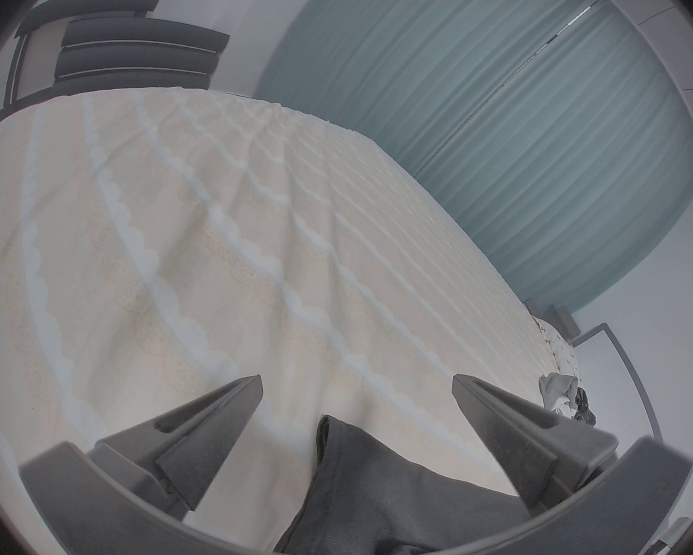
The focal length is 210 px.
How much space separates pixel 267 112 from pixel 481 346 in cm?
67.0

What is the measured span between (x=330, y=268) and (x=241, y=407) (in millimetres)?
152

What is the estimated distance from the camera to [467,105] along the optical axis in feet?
3.136

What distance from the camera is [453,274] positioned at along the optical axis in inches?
17.86

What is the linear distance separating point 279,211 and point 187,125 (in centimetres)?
20.4

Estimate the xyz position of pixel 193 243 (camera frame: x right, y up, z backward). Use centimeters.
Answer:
(-11.5, 2.5, -13.7)

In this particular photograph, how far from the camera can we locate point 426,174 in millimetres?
1278

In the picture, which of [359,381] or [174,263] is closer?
[174,263]

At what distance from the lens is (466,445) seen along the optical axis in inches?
6.72

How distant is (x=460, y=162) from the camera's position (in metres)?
1.152

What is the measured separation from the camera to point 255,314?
0.139m

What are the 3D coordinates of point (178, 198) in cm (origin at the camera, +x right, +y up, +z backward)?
(-14.5, 6.8, -14.5)

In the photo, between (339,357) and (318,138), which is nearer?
(339,357)

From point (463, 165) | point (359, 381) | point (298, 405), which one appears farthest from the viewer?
point (463, 165)

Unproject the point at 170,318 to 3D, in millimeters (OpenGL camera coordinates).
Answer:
(-105, -24, -102)

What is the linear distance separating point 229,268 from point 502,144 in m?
1.590

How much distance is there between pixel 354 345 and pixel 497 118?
5.199ft

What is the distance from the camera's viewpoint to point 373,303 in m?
0.220

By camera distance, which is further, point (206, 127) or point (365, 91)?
point (365, 91)

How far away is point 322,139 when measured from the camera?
49.8 centimetres

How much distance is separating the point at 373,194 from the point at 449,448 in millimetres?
457

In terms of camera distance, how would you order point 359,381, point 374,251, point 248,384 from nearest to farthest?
point 248,384 → point 359,381 → point 374,251

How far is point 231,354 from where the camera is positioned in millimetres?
114
